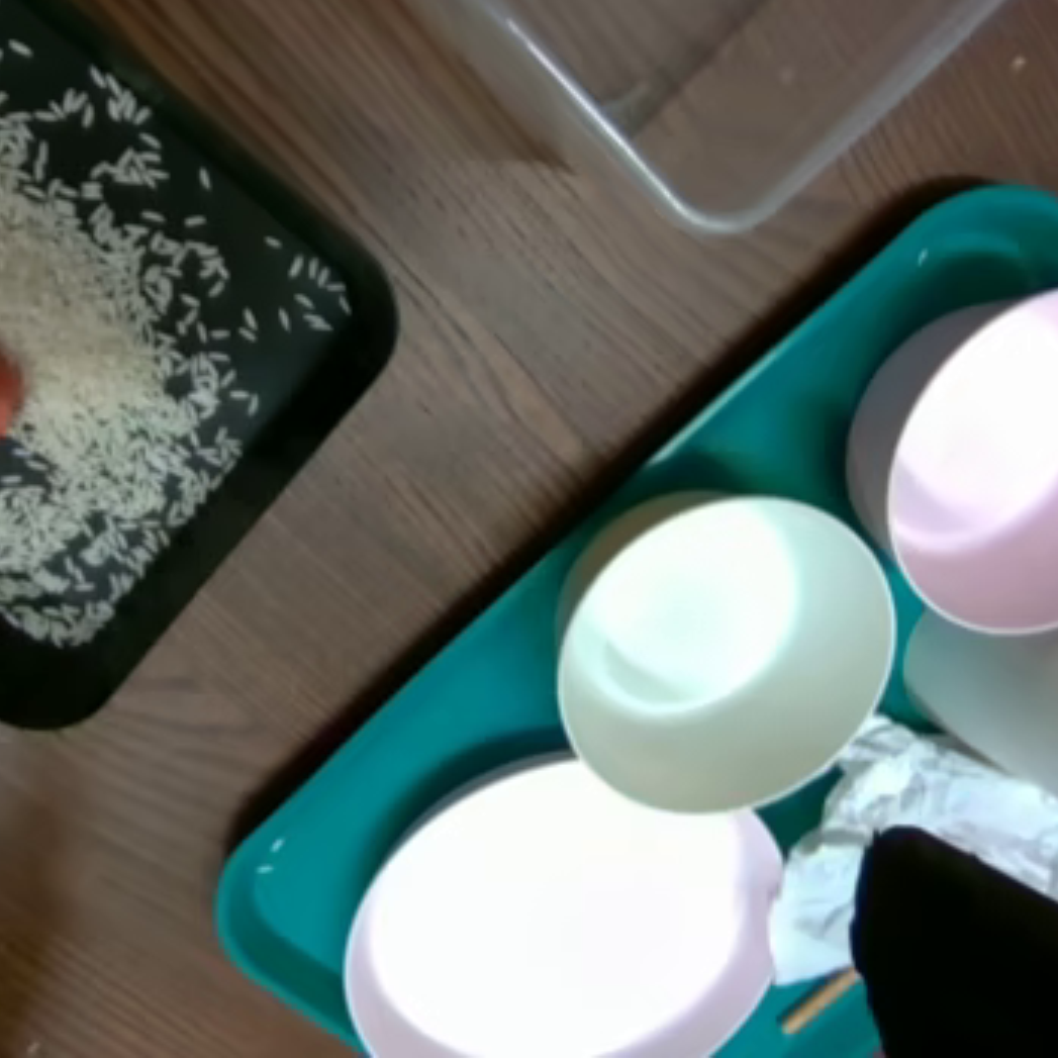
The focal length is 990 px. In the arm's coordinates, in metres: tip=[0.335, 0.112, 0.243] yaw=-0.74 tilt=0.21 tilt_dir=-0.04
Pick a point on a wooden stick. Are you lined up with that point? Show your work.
Wooden stick: at (816, 998)
Spot straight below the gripper: (272, 380)
Gap right in the picture: about 0.240 m
Gap up in the picture: about -0.293 m
Picture right, in the arm's axes = (cos(yaw), sin(yaw)) = (cos(-0.74), sin(-0.74)) = (0.738, -0.674)
Picture up, in the arm's axes = (-sin(yaw), cos(yaw)) = (0.674, 0.738)
Move = gap right * picture right + gap up * picture up = 0.240 * (0.738, -0.674) + (-0.293) * (0.674, 0.738) = (-0.020, -0.378) m
Goal = tip + move = (0.335, 0.112) + (-0.020, -0.378) = (0.315, -0.266) m
Length of the move = sqrt((-0.020)^2 + (-0.378)^2) = 0.379 m
Lined up (within 0.02 m)? 0.379 >= 0.02, so no
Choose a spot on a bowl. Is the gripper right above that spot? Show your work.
Bowl: at (1038, 419)
Spot straight below the gripper: (272, 380)
Gap right in the picture: about 0.277 m
Gap up in the picture: about -0.018 m
Picture right, in the arm's axes = (cos(yaw), sin(yaw)) = (cos(-0.74), sin(-0.74)) = (0.738, -0.674)
Picture up, in the arm's axes = (-sin(yaw), cos(yaw)) = (0.674, 0.738)
Move = gap right * picture right + gap up * picture up = 0.277 * (0.738, -0.674) + (-0.018) * (0.674, 0.738) = (0.192, -0.200) m
Goal = tip + move = (0.335, 0.112) + (0.192, -0.200) = (0.527, -0.088) m
Length of the move = sqrt(0.192^2 + (-0.200)^2) = 0.277 m
Lined up (within 0.02 m)? 0.277 >= 0.02, so no
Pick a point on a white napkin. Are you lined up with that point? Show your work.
White napkin: at (917, 783)
Spot straight below the gripper: (272, 380)
Gap right in the picture: about 0.241 m
Gap up in the picture: about -0.156 m
Picture right, in the arm's axes = (cos(yaw), sin(yaw)) = (cos(-0.74), sin(-0.74)) = (0.738, -0.674)
Picture up, in the arm's axes = (-sin(yaw), cos(yaw)) = (0.674, 0.738)
Move = gap right * picture right + gap up * picture up = 0.241 * (0.738, -0.674) + (-0.156) * (0.674, 0.738) = (0.073, -0.278) m
Goal = tip + move = (0.335, 0.112) + (0.073, -0.278) = (0.408, -0.166) m
Length of the move = sqrt(0.073^2 + (-0.278)^2) = 0.287 m
Lined up (within 0.02 m)? 0.287 >= 0.02, so no
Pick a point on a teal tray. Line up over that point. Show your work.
Teal tray: at (998, 244)
Spot straight below the gripper: (272, 380)
Gap right in the picture: about 0.253 m
Gap up in the picture: about 0.044 m
Picture right, in the arm's axes = (cos(yaw), sin(yaw)) = (cos(-0.74), sin(-0.74)) = (0.738, -0.674)
Picture up, in the arm's axes = (-sin(yaw), cos(yaw)) = (0.674, 0.738)
Move = gap right * picture right + gap up * picture up = 0.253 * (0.738, -0.674) + 0.044 * (0.674, 0.738) = (0.216, -0.138) m
Goal = tip + move = (0.335, 0.112) + (0.216, -0.138) = (0.551, -0.026) m
Length of the move = sqrt(0.216^2 + (-0.138)^2) = 0.256 m
Already lined up (within 0.02 m)? 0.256 >= 0.02, so no
